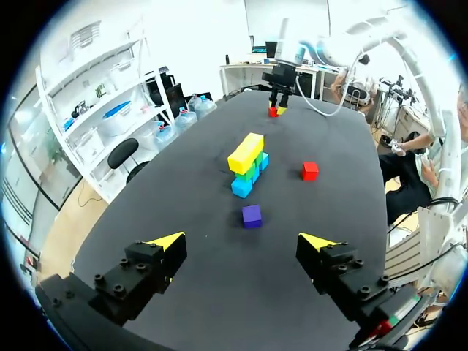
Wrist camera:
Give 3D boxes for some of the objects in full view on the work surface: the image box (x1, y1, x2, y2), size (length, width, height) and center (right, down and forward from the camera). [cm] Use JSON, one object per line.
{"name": "purple cube", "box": [242, 205, 262, 228], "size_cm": [3.2, 3.1, 2.9], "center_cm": [3.2, 7.5, 26.5]}
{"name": "blue block", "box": [231, 178, 252, 198], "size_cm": [3.8, 2.6, 3.1], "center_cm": [1.5, 2.8, 31.1]}

